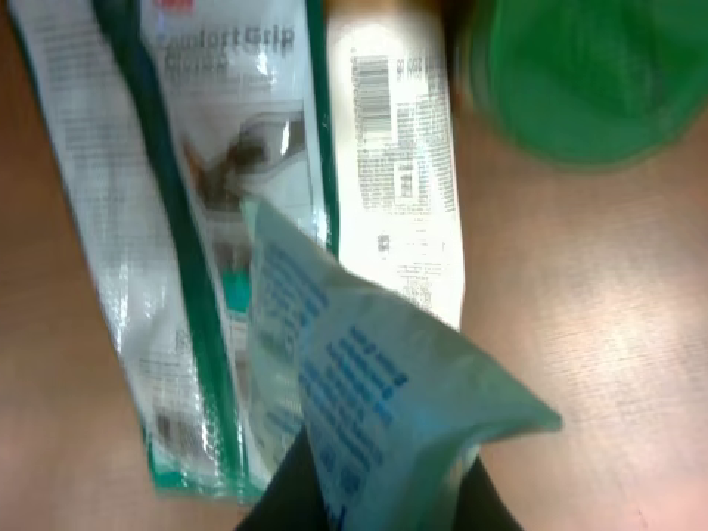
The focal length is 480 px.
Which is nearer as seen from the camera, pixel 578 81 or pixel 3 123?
pixel 578 81

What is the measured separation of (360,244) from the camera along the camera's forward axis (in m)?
0.189

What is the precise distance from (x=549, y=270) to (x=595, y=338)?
1.93 inches

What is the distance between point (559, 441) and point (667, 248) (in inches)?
4.97

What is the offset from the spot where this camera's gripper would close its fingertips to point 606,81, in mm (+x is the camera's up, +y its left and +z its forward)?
(85, -66, 34)

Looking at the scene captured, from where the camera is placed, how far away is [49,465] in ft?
0.969

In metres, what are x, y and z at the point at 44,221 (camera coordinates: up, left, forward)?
(0.021, 0.151, 0.239)

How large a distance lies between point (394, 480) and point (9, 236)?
10.05 inches

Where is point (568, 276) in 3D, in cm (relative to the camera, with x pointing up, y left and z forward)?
(-0.6, -11.0, 23.9)

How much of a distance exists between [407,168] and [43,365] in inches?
9.07

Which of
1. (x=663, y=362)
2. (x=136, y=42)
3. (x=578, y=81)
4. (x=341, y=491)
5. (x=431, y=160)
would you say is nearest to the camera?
(x=341, y=491)

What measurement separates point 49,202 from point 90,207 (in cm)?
2.0

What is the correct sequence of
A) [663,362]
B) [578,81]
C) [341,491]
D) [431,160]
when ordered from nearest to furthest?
[341,491] < [578,81] < [431,160] < [663,362]

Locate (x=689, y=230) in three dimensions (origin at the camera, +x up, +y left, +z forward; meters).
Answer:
(0.017, -0.167, 0.228)

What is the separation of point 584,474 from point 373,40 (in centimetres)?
27.3

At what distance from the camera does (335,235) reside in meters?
0.191

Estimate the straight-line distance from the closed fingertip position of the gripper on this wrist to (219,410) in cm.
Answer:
18.2

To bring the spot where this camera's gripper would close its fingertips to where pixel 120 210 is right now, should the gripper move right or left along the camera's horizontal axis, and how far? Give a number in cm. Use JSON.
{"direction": "left", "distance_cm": 11.7}

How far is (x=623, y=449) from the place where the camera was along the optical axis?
27.7 centimetres

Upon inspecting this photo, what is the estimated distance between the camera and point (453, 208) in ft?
0.614

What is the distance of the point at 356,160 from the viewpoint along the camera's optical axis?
179mm

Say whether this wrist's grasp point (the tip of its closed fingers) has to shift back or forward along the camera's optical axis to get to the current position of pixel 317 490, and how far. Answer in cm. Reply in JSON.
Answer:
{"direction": "back", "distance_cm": 3.0}

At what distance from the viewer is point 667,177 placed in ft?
0.721

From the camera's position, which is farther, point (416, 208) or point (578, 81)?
point (416, 208)

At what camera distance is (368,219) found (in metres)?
0.186

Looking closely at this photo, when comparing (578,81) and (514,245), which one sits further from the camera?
(514,245)

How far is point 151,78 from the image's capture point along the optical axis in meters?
0.201
